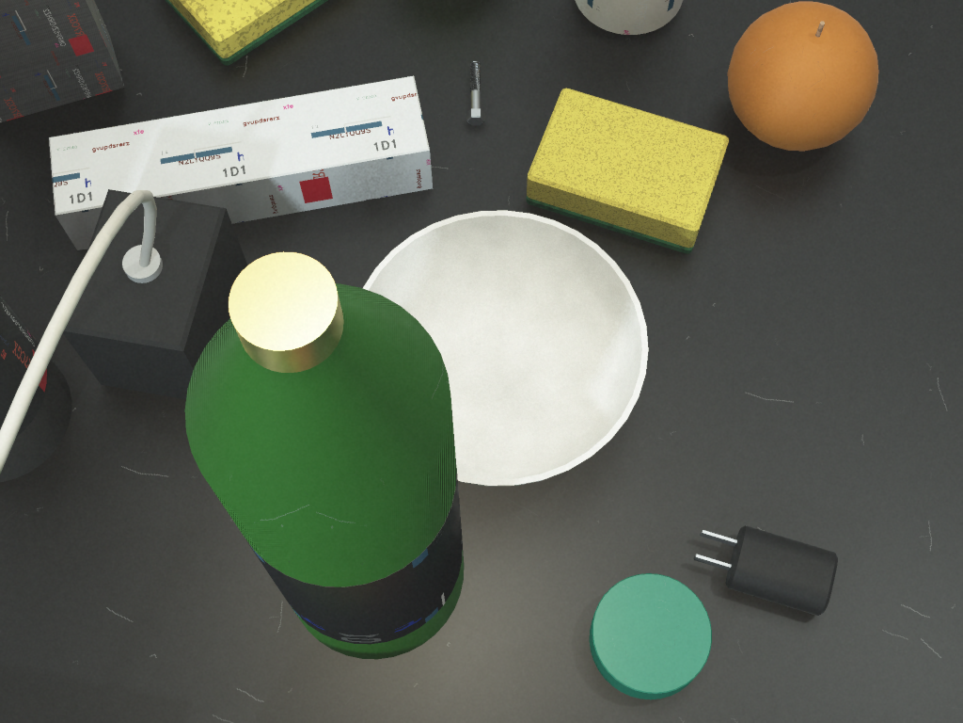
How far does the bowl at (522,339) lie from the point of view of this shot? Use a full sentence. In this image, the depth of the bowl at (522,339) is roughly 68.5 cm.
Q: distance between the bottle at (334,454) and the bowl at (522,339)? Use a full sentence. The distance of the bottle at (334,454) from the bowl at (522,339) is about 30.4 cm.
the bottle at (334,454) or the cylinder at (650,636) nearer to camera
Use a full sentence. Comparing the bottle at (334,454) and the cylinder at (650,636), the smaller distance from the camera belongs to the bottle.
